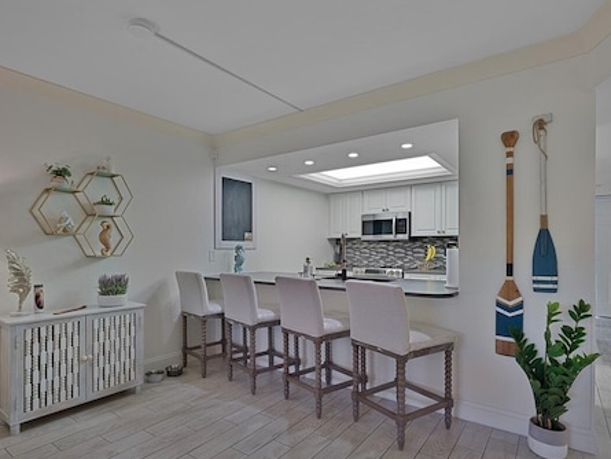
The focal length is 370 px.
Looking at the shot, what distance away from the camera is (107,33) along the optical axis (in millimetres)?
2228

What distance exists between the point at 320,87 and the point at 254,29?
869 millimetres

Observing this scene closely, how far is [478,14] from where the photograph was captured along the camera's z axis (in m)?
2.04

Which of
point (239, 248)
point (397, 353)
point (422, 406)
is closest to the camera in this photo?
point (397, 353)

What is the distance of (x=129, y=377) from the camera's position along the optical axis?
2.95 metres

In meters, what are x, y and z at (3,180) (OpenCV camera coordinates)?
(-2.17, -0.34, 2.68)

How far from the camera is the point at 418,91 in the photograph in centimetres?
279

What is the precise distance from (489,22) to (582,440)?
2457mm

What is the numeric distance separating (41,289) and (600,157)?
201 inches

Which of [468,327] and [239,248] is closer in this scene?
[468,327]

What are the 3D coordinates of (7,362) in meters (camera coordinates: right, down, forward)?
(-1.96, 0.88, 2.37)

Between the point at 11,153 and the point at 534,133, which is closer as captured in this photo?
the point at 534,133

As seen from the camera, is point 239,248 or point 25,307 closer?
point 25,307

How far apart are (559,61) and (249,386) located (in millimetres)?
3242

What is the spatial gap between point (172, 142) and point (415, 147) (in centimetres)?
240

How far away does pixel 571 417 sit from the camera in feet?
6.97

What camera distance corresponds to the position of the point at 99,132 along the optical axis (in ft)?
10.7

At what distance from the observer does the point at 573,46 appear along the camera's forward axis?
7.25ft

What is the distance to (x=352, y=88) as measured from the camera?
298 cm

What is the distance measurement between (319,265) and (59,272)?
3.57 metres

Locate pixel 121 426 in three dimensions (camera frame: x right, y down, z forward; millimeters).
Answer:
(-1266, 1362, 2448)

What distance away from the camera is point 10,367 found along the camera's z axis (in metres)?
2.35

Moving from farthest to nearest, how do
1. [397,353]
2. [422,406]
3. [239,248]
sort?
1. [239,248]
2. [422,406]
3. [397,353]
